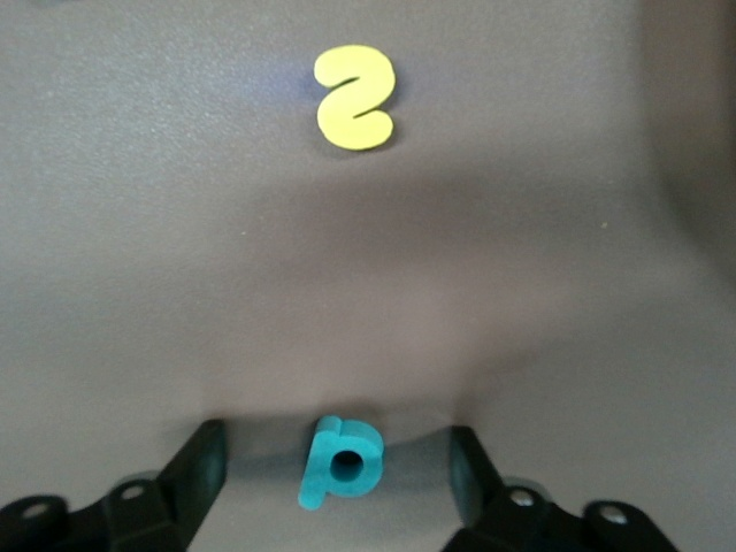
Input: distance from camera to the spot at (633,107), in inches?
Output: About 4.6in from the camera.
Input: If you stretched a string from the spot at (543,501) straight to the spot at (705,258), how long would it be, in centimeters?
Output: About 8.3cm apart.
